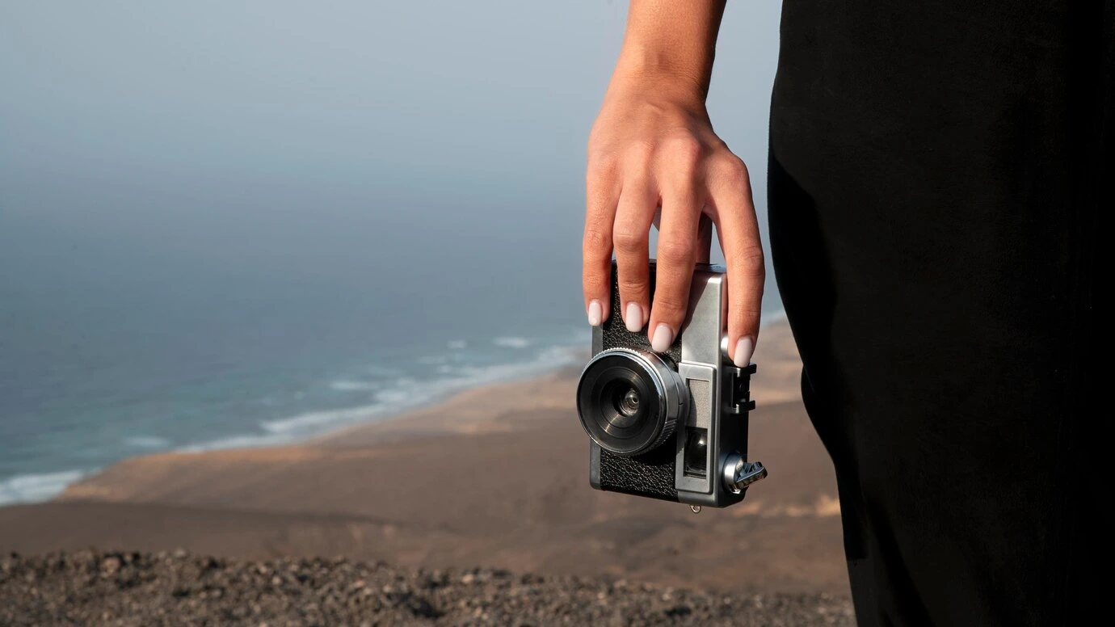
The distance between the lens and the camera lens at [629, 401] is 31.4 in.
Of point [1016, 199] and the vintage camera, the one in front from the camera's view is point [1016, 199].
In camera coordinates, point [683, 250] has a depth of 27.0 in.
The 3D distance between the vintage camera at [671, 406] and the camera lens at [629, 401] comes to 1.1 in.
From where the picture was taken, point [947, 27] is about 24.7 in away.
